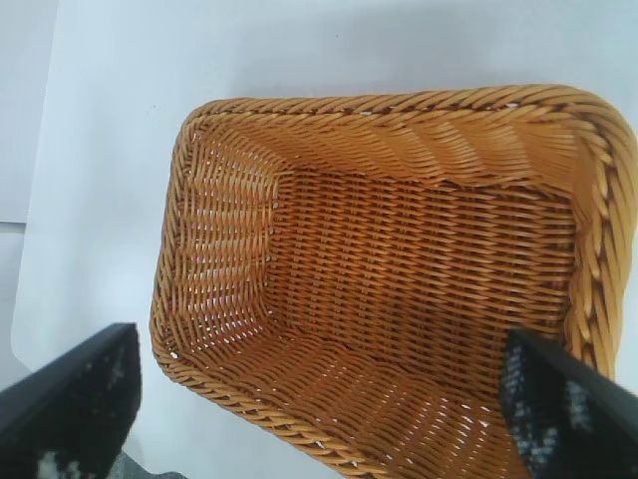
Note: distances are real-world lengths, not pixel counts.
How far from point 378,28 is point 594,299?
244mm

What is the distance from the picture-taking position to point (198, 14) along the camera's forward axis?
19.14 inches

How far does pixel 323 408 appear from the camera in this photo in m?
0.285

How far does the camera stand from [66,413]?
0.290ft

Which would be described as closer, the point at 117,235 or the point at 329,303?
the point at 329,303

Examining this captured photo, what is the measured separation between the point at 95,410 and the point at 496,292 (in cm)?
24.4

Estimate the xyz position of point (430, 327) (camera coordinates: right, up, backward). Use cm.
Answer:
(6.7, -6.1, -31.7)

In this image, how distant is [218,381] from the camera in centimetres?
30.8

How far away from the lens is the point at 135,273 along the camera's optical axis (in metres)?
0.503

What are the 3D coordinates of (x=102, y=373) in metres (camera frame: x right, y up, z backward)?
(-0.043, -0.028, -0.101)

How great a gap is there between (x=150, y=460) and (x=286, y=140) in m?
0.324

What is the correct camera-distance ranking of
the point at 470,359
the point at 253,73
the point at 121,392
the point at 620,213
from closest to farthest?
1. the point at 121,392
2. the point at 620,213
3. the point at 470,359
4. the point at 253,73

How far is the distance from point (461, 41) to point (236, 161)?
0.171m

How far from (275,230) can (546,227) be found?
0.197 m

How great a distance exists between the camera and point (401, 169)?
0.320m

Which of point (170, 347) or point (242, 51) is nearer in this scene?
point (170, 347)

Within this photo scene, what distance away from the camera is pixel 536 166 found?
262mm

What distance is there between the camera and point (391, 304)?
0.334m

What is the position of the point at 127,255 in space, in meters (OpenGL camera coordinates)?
(-0.195, -0.027, -0.514)

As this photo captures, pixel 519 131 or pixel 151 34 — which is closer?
pixel 519 131

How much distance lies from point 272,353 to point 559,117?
234mm

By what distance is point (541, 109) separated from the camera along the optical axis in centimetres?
21.0

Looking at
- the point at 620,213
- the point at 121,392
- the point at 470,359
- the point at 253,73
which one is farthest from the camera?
the point at 253,73
